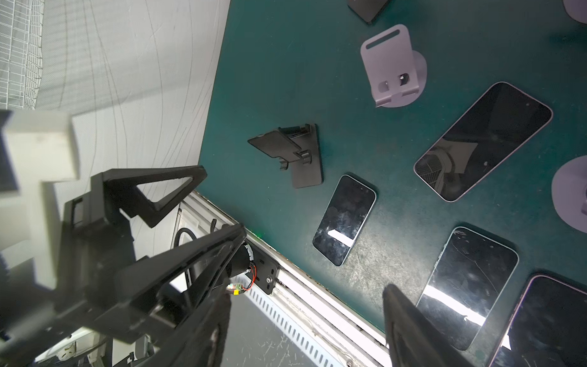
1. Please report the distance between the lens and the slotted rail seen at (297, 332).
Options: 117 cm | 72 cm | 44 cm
44 cm
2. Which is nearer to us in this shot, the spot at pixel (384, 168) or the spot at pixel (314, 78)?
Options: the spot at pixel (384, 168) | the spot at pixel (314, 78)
the spot at pixel (384, 168)
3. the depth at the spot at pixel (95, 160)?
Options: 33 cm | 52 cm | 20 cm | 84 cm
52 cm
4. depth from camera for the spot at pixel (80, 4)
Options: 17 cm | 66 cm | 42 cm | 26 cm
42 cm
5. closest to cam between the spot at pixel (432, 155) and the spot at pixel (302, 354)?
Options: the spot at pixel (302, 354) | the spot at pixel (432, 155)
the spot at pixel (432, 155)
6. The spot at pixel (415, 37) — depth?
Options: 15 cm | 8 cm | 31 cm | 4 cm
31 cm
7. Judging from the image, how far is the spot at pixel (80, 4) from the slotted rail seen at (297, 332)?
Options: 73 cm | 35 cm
73 cm
